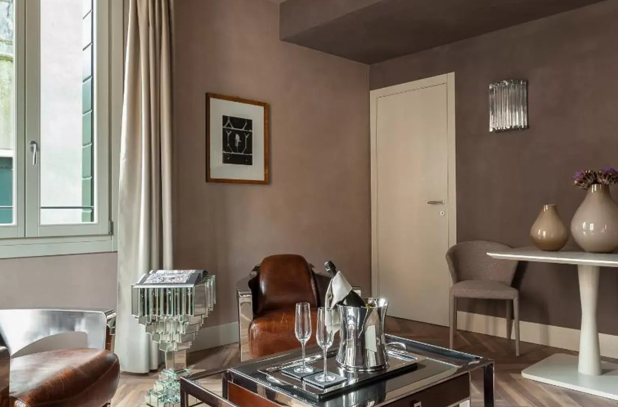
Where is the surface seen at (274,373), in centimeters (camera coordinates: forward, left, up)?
(185, 12, -60)

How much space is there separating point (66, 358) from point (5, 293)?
1.01 m

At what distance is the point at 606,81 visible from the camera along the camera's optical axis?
3.68m

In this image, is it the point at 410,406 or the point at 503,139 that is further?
the point at 503,139

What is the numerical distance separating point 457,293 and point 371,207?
1.52m

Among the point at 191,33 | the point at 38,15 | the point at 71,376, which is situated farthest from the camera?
the point at 191,33

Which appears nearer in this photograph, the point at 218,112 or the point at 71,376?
the point at 71,376

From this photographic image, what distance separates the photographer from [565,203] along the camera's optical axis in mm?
3895

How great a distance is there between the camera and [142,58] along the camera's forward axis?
336 cm

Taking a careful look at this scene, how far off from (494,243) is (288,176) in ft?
5.74

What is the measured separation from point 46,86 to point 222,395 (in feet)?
7.53

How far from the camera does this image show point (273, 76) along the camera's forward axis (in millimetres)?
4375

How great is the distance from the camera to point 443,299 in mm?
4594

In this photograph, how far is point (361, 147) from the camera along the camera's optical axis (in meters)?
5.08

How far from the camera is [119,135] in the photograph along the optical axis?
11.2ft

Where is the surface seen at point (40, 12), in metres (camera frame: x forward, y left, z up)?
(3.13, 1.59, 1.13)

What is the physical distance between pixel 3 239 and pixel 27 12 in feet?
4.33

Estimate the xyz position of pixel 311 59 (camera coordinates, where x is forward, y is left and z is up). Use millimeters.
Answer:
(4662, -24, 1279)

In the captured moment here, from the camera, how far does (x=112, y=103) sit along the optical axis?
3.41 meters

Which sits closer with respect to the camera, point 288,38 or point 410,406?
point 410,406

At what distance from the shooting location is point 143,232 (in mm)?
3329

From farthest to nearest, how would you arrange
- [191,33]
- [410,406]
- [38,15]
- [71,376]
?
[191,33], [38,15], [71,376], [410,406]

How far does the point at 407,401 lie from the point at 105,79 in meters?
2.76
